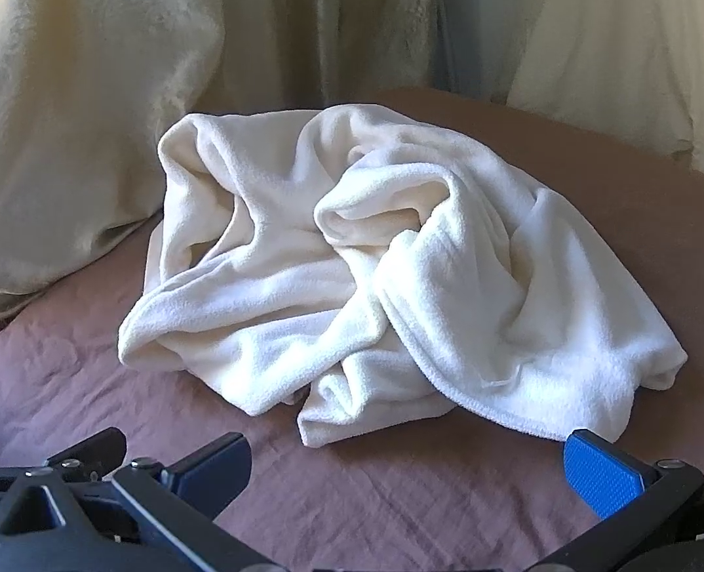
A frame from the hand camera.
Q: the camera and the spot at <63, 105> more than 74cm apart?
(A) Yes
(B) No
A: (B) No
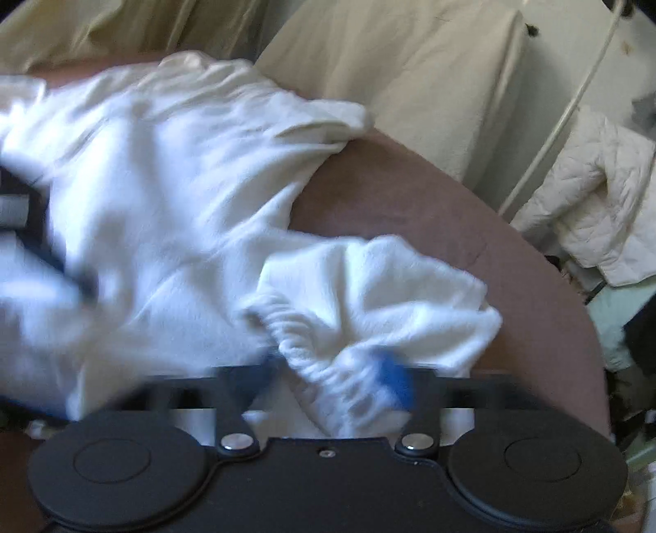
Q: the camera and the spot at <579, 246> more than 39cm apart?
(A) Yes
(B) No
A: (A) Yes
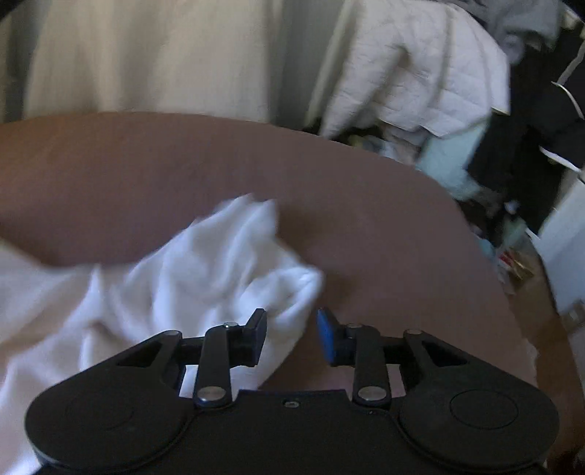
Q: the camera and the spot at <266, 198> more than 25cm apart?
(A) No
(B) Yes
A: (B) Yes
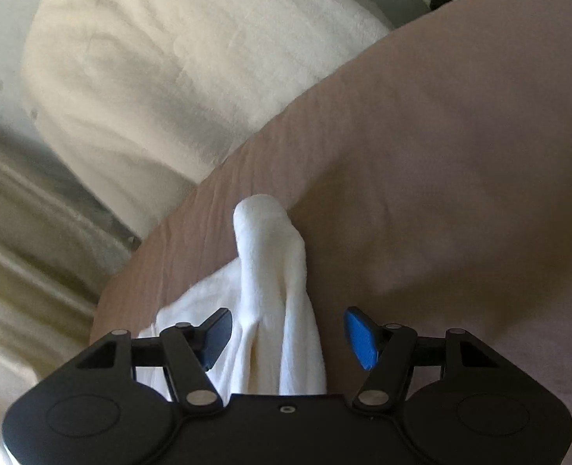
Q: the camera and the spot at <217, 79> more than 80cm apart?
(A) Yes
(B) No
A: (B) No
